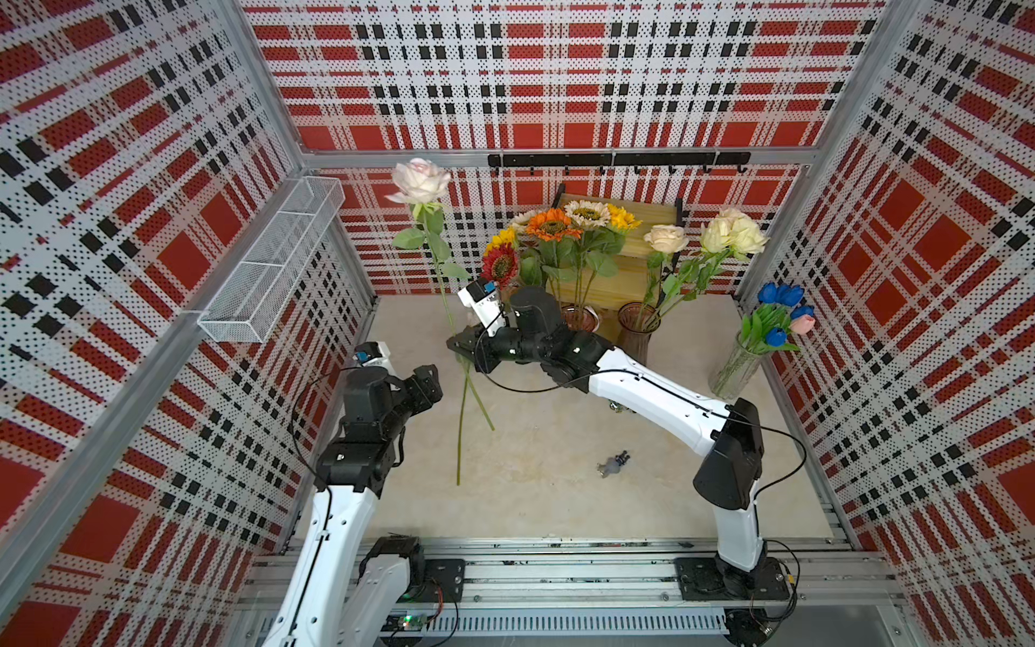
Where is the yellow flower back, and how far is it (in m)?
(508, 234), 0.754 m
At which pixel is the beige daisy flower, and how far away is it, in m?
(592, 217), 0.749 m
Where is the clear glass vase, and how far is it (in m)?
(744, 365), 0.903 m
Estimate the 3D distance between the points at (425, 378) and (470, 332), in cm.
11.9
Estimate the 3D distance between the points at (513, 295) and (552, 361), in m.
0.114
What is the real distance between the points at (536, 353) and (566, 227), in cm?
29.2
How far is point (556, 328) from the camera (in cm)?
58.5
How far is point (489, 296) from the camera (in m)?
0.635
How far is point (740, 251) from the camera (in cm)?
73.8
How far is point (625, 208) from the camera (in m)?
0.814
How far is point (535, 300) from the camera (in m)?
0.570
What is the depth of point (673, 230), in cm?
79.5
